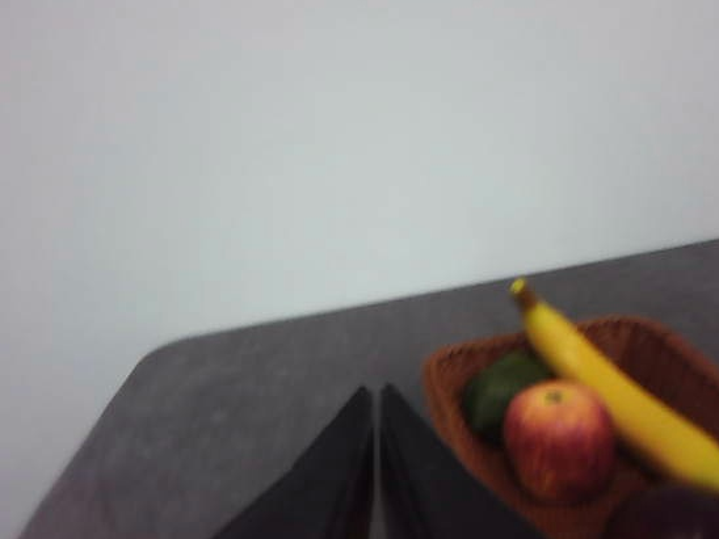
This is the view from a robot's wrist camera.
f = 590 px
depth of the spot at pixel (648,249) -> 76.8 cm
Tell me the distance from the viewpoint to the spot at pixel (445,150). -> 69.8 cm
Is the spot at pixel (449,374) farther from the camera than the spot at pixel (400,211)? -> no
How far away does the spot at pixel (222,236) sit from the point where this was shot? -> 71.9 cm
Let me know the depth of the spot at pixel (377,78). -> 66.1 cm
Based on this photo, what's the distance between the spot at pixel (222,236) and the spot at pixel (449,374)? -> 36.1 cm
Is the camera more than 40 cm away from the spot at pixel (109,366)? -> yes
